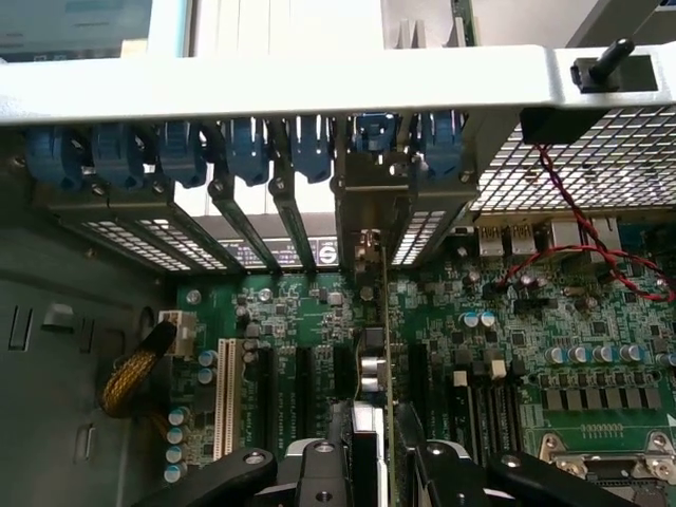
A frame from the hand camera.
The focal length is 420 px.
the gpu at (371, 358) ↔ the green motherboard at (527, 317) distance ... 11.5 cm
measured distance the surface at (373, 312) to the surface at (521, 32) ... 23.2 cm
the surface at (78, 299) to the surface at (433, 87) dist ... 15.4 cm
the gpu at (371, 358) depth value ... 16.7 cm
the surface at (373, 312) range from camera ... 23.6 cm
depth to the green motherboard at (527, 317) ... 23.3 cm
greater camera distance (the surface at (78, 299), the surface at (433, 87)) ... the surface at (78, 299)
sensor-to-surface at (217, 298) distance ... 23.9 cm
